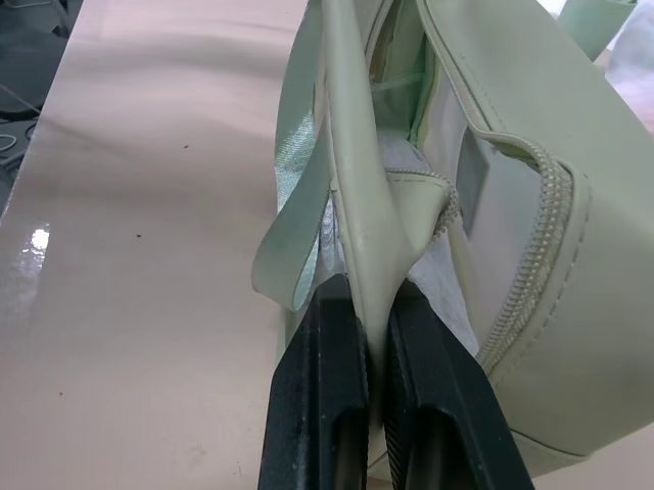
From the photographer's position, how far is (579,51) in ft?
0.394

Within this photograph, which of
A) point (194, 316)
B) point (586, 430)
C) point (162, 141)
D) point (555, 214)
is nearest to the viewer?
point (555, 214)

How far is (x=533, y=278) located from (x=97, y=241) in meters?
0.234

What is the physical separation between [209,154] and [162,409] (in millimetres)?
187

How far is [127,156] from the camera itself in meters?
0.286

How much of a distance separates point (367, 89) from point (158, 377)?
16.0cm

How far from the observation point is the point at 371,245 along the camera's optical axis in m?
0.073

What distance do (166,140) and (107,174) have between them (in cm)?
5.3

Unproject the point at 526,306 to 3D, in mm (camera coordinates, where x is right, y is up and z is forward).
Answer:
(36, -11, 72)

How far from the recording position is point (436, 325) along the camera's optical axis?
0.226ft

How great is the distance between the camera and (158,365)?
0.190 metres

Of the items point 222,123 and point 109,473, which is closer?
point 109,473

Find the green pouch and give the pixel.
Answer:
[512, 234]

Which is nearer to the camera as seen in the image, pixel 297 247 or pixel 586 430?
pixel 586 430

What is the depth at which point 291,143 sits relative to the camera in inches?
7.04

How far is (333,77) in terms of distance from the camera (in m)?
0.093

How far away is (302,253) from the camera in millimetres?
120

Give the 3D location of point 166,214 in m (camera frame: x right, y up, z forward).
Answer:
(-0.099, 0.020, 0.255)
